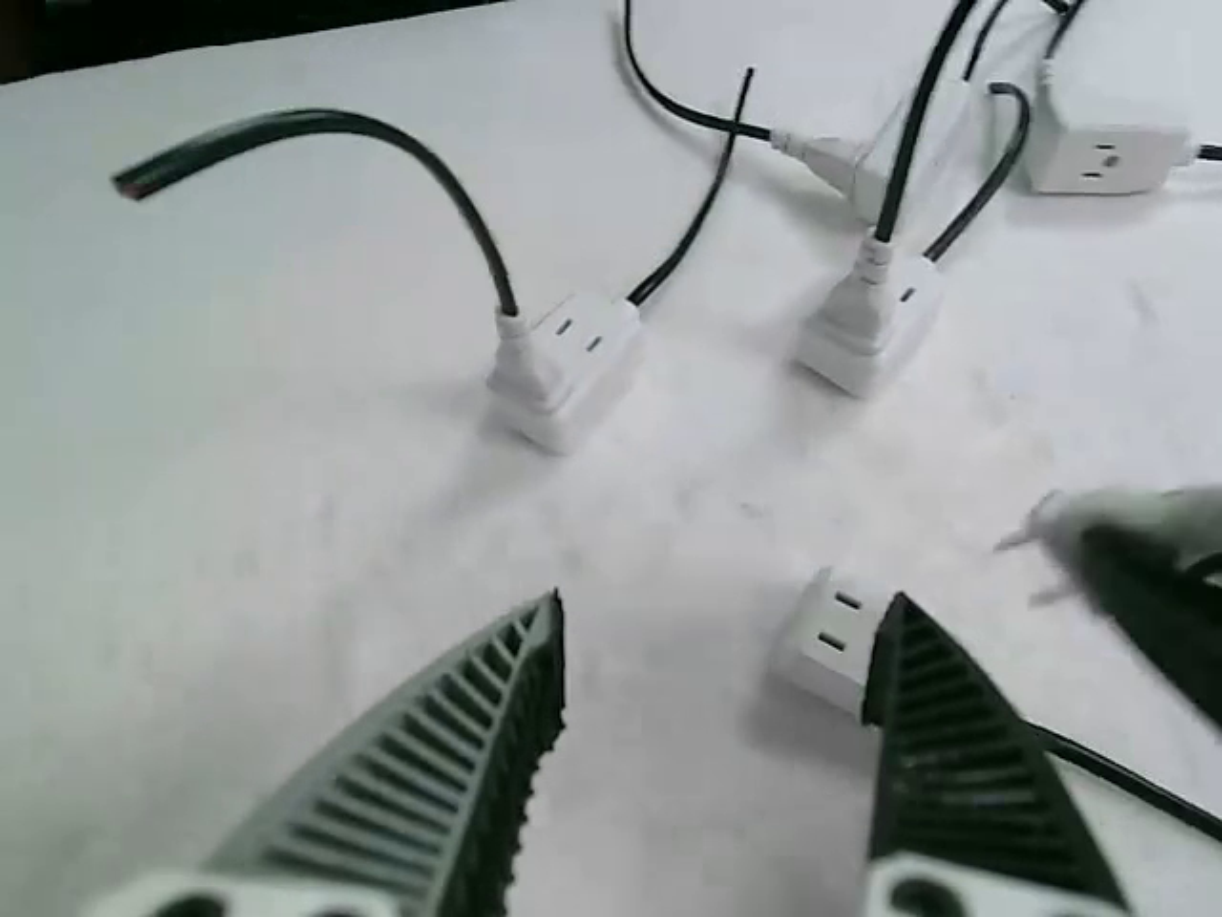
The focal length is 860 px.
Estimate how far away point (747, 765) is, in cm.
21.9
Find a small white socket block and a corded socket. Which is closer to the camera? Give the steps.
Small white socket block: at (835, 639), depth: about 20.9 cm
Corded socket: at (568, 363), depth: about 25.9 cm
Compare the depths: 20.9 < 25.9
Closer to the camera: small white socket block
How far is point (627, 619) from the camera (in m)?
0.24
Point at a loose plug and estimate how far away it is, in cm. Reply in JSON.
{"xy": [1127, 512], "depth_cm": 15.0}
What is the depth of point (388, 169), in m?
0.34
